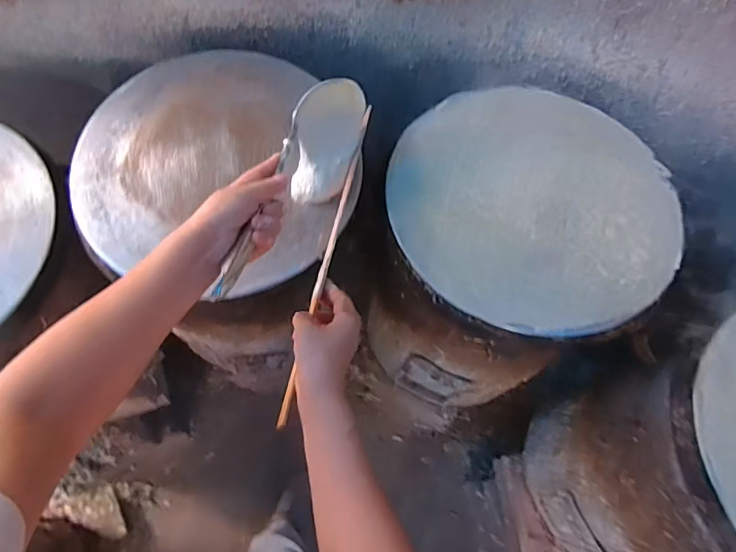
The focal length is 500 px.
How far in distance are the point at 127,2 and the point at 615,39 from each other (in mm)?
728

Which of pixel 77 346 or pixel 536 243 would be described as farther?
pixel 536 243

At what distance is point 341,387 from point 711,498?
0.43 m

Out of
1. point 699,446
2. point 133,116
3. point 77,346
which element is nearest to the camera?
point 77,346

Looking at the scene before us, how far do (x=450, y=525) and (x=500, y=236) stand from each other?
3.260 ft

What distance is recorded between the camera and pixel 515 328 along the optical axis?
60.7cm

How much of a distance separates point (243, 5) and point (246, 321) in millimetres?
482

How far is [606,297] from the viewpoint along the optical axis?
63.2 cm

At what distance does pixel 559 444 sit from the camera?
93.3 centimetres

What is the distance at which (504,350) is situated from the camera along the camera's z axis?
63.2cm

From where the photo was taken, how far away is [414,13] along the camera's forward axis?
78.0 centimetres

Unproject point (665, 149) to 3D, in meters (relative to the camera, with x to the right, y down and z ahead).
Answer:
(0.502, -0.215, 0.898)

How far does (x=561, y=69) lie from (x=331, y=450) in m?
0.72

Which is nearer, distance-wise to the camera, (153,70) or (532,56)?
(153,70)

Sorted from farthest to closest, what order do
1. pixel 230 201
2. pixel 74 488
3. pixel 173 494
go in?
1. pixel 173 494
2. pixel 74 488
3. pixel 230 201

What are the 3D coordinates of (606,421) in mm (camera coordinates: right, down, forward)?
(362, 223, 799)

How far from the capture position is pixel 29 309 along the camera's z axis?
0.59 m

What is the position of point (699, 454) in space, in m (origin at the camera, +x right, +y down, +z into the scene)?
(0.367, 0.199, 0.592)

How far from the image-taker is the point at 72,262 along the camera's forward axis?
2.050 ft

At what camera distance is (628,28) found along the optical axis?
758 mm

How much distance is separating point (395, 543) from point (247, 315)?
1.243ft

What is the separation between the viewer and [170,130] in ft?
2.13

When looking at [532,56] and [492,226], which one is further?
[532,56]
